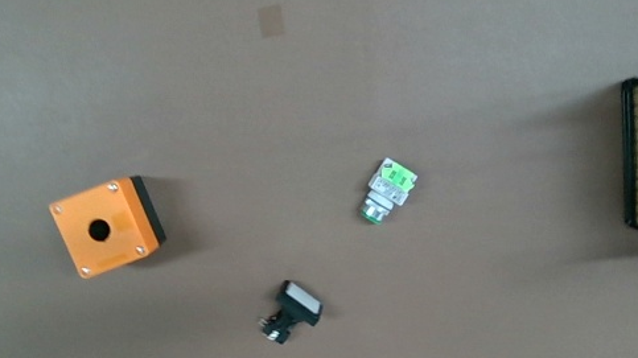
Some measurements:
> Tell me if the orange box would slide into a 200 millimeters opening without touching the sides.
Yep.
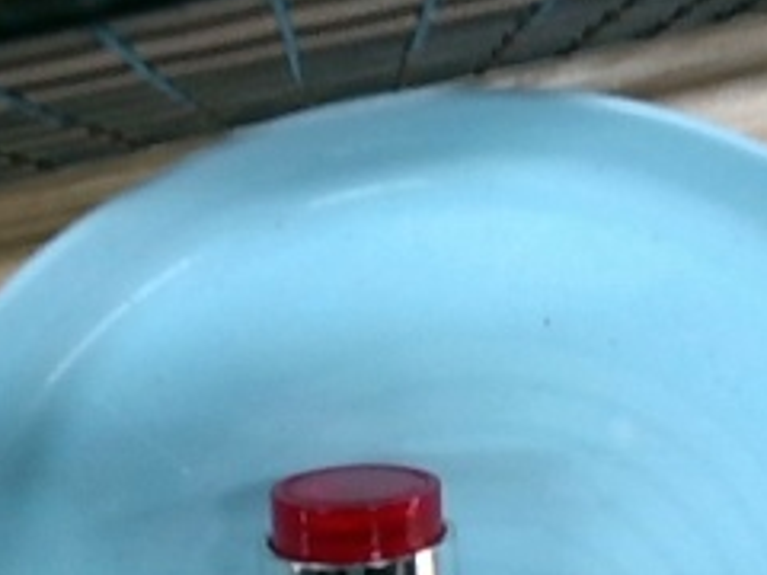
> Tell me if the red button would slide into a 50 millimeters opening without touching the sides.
Yep.
